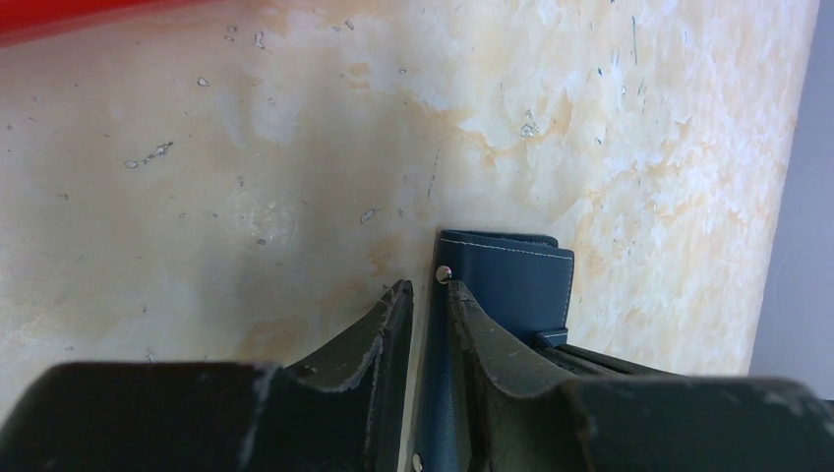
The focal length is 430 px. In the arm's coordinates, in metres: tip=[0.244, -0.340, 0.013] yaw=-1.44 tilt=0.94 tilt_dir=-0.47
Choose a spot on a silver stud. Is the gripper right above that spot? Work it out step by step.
Silver stud: at (444, 272)
Going straight down, the gripper lands at: (412, 287)
Gap right in the image: about 0.012 m
Gap up in the image: about 0.006 m
Image right, in the arm's axes = (cos(yaw), sin(yaw)) = (cos(-1.44), sin(-1.44)) = (0.130, -0.991)
Image up, in the arm's axes = (-sin(yaw), cos(yaw)) = (0.991, 0.130)
Move = gap right * image right + gap up * image up = 0.012 * (0.130, -0.991) + 0.006 * (0.991, 0.130) = (0.008, -0.011) m
Goal = tip + move = (0.244, -0.340) + (0.008, -0.011) = (0.252, -0.351) m
Distance to move = sqrt(0.008^2 + (-0.011)^2) = 0.014 m
Lined up (within 0.02 m)? 0.014 < 0.02, so yes
